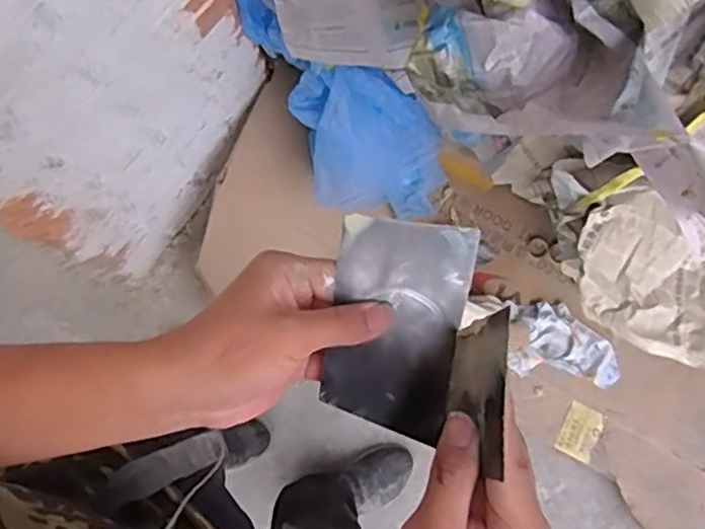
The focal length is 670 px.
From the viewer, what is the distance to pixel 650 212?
1.013 m

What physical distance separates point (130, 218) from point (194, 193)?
17.2 centimetres

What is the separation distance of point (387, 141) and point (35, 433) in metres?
0.874

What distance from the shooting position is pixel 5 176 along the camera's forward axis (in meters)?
0.822

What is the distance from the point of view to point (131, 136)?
101.3cm

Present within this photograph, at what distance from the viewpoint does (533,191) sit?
130.3cm

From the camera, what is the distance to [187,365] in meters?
0.337

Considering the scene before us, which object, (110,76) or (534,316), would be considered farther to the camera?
(534,316)

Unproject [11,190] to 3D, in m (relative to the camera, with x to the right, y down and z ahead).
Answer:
(-0.429, -0.094, 0.850)

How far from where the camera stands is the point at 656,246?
101.2cm

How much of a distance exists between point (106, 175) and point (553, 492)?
1010 millimetres

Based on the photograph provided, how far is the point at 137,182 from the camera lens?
112.2 centimetres

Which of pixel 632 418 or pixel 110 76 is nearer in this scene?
pixel 110 76

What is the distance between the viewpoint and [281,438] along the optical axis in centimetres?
135.5

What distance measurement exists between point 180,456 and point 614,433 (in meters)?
0.954

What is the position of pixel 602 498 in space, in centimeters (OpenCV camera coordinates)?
(48.3, 45.2, 130.6)

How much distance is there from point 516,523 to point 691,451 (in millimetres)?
1148

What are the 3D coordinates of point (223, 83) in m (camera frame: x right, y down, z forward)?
(-0.220, -0.309, 1.151)

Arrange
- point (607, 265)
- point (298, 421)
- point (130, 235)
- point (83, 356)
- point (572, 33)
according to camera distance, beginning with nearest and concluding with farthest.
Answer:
point (83, 356)
point (572, 33)
point (607, 265)
point (130, 235)
point (298, 421)

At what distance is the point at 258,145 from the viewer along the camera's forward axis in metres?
1.274

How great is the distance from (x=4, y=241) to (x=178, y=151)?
1.692 ft

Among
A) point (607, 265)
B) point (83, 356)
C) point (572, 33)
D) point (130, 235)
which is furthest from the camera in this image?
point (130, 235)

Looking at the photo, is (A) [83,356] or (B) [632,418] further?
(B) [632,418]
